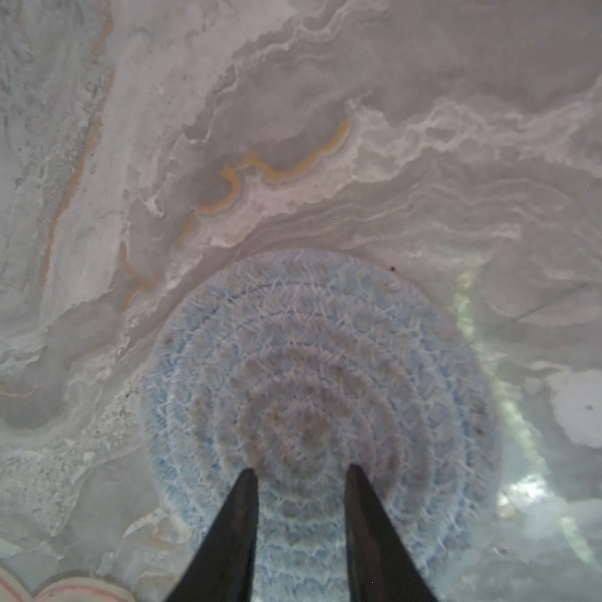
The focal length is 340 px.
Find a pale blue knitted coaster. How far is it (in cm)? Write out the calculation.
Pixel: (311, 370)
Endpoints: (150, 452), (489, 395)
Size in the image = √((489 - 150)² + (452 - 395)²) = 344 px
True size ≈ 10.8 cm
Depth = focal length × true size / size in the image = 340 × 10.8 / 344 = 10.7 cm
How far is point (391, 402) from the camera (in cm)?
9.8
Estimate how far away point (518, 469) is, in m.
0.09
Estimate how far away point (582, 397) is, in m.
0.09
